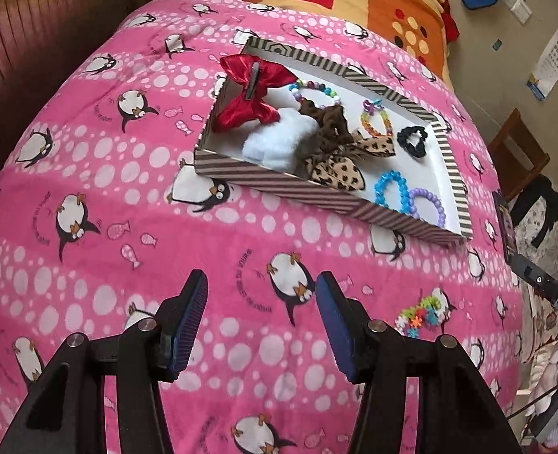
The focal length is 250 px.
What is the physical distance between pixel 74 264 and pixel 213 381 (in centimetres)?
13.9

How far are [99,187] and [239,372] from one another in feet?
0.624

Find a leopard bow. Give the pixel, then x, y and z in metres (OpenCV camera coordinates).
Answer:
(341, 169), at (0.056, -0.050, 0.216)

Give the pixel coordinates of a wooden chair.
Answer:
[519, 149]

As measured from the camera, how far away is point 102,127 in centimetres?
19.6

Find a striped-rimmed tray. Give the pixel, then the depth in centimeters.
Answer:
[284,186], 21.1 centimeters

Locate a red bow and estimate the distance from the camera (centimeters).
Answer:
[251, 96], 20.7 centimeters

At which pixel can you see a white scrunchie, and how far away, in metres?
(275, 140), 0.201 metres

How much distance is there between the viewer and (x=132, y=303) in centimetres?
15.8

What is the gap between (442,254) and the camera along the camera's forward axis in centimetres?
27.4

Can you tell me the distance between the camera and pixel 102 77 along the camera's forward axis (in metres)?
0.212

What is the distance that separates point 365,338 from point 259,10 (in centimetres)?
53.0

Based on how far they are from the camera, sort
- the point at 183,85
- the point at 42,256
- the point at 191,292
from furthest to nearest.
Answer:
1. the point at 183,85
2. the point at 42,256
3. the point at 191,292

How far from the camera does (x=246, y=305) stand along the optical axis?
18.5 cm

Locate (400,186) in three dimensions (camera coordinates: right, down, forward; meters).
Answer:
(0.150, -0.048, 0.286)

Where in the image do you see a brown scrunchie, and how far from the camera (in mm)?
[326, 124], 223 mm

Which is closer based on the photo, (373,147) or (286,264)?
(286,264)

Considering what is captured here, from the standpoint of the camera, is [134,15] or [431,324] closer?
[431,324]

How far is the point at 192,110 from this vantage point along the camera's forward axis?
240mm

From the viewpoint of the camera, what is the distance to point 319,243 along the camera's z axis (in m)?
0.224

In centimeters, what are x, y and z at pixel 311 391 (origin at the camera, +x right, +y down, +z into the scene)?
(2.8, 13.1, 17.2)

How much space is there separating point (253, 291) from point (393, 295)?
14.1 cm

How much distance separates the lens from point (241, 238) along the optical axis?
204 millimetres
